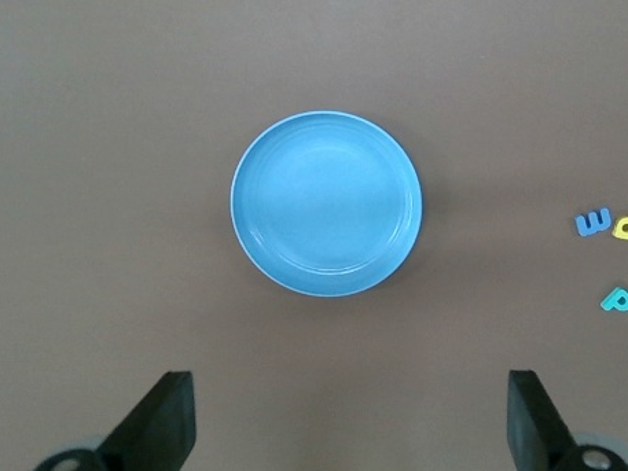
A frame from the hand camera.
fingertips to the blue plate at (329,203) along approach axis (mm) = 409
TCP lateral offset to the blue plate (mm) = 52 to the left
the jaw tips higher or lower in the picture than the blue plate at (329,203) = lower
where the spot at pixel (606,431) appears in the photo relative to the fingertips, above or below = below
